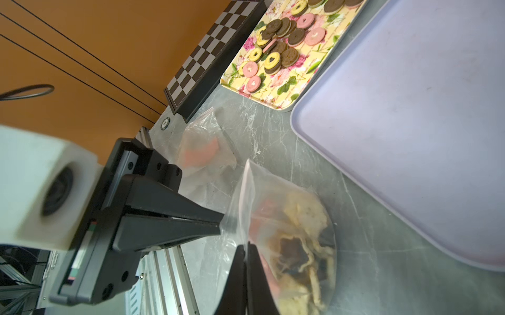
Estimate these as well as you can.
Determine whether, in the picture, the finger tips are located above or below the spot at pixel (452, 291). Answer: Above.
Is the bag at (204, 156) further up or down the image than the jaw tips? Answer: Up.
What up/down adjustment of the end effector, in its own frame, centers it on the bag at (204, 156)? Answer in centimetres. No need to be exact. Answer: 7 cm down.
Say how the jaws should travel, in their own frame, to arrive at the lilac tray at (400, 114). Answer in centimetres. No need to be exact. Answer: 16 cm right, 4 cm up and 12 cm forward.
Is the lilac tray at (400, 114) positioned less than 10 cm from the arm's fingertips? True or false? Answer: False.
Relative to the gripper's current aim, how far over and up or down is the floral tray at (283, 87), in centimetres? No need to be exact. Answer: 6 cm right and 5 cm up.
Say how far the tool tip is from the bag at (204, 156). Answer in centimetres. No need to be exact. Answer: 27 cm.
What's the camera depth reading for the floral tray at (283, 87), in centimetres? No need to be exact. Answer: 29 cm.
